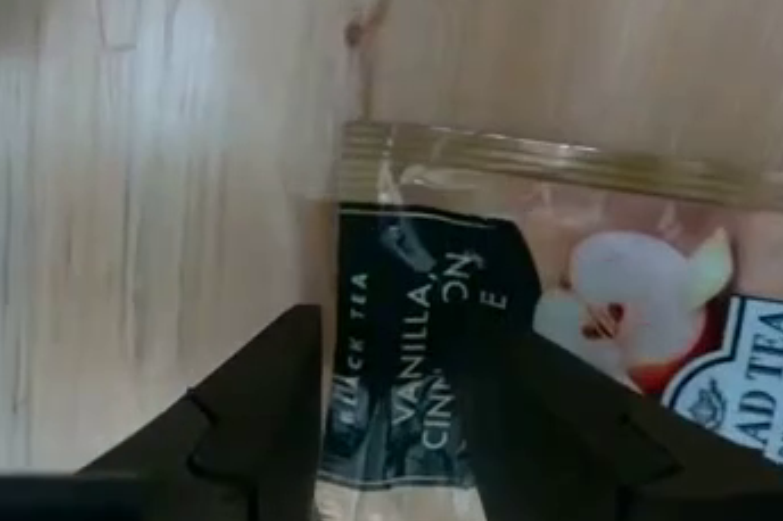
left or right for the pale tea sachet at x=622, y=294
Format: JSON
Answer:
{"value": "right"}
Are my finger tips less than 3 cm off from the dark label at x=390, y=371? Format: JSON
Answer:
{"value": true}
